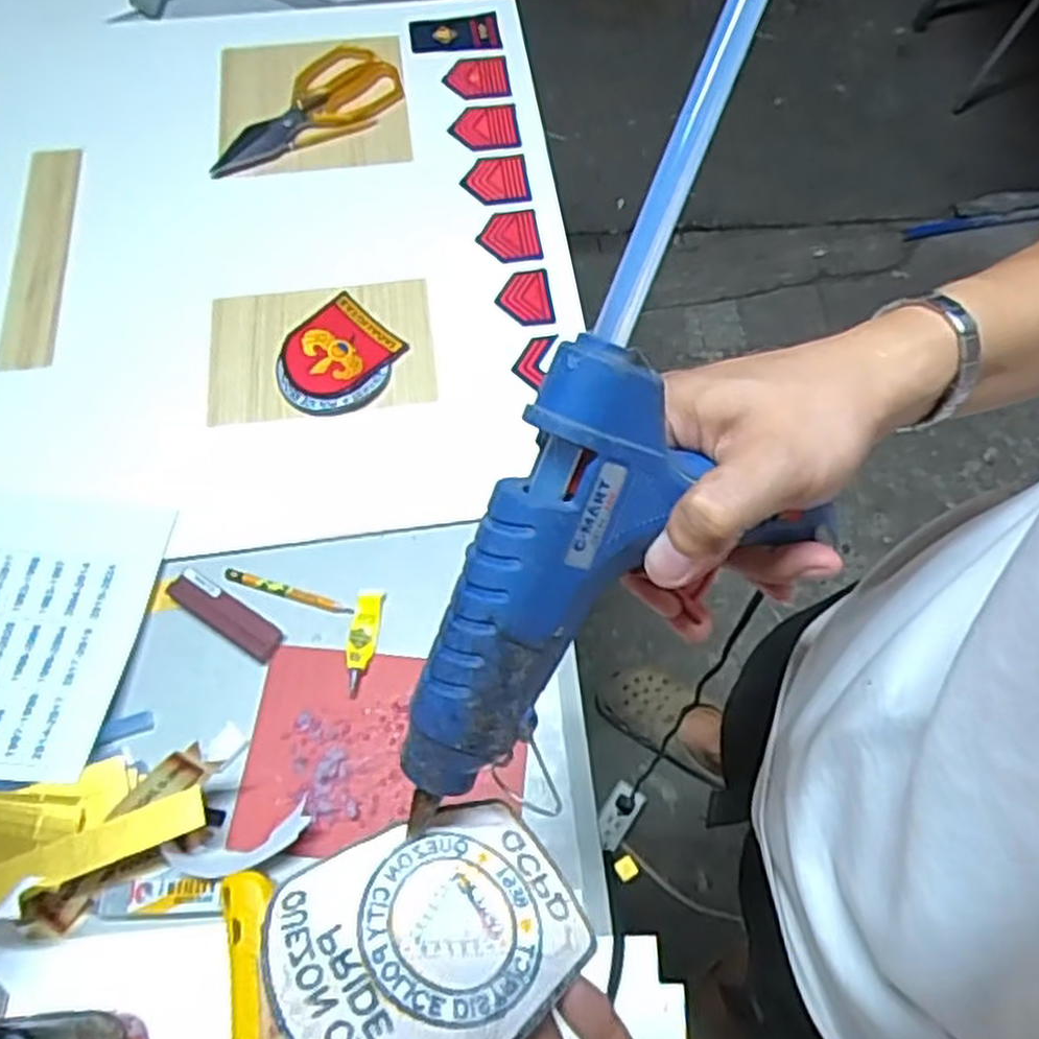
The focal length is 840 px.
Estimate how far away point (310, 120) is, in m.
0.878
